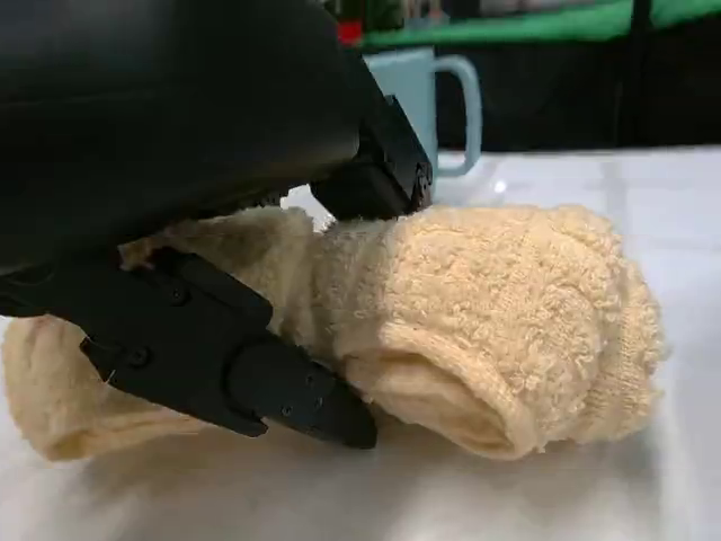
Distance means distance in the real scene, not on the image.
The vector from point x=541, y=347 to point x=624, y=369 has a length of 1.0 inches.
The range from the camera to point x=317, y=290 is 4.5 inches.
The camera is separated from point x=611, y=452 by 4.6 inches.
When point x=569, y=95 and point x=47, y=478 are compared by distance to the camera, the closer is point x=47, y=478.
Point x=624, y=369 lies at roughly 3.9 inches from the camera.
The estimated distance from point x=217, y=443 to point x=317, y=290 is 2.8 inches.
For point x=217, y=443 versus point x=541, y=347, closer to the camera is point x=541, y=347.
